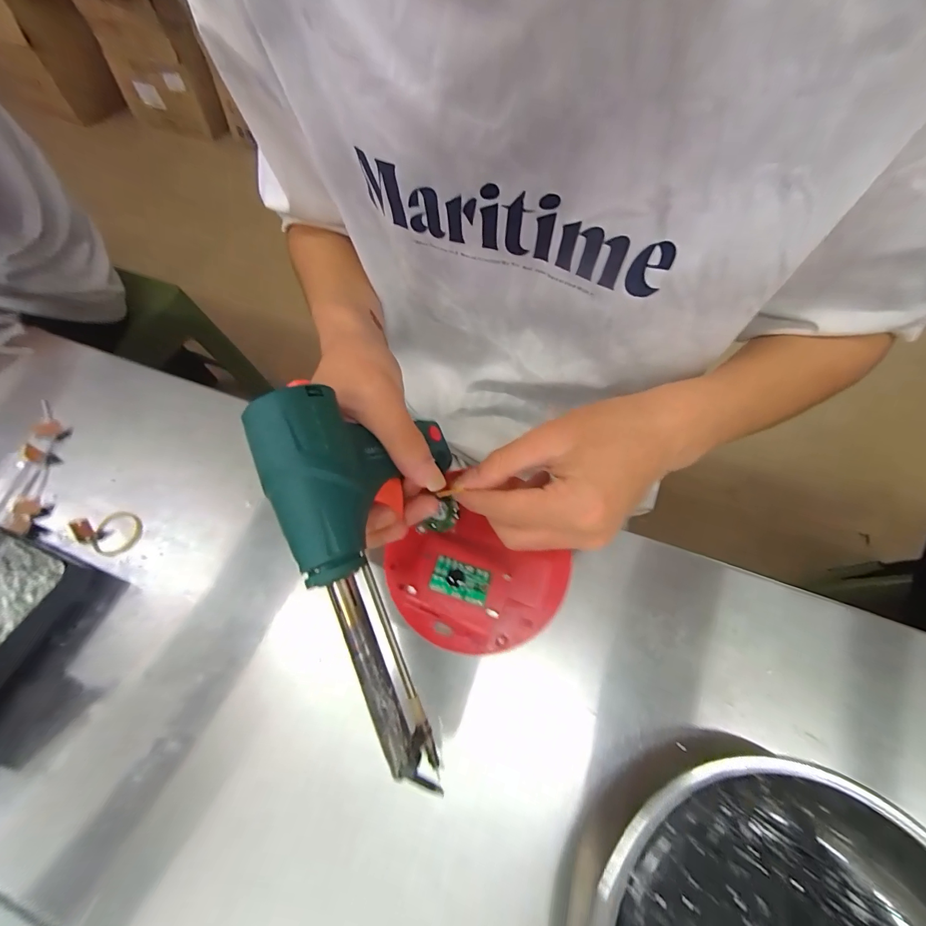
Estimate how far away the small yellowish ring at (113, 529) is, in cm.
28.2
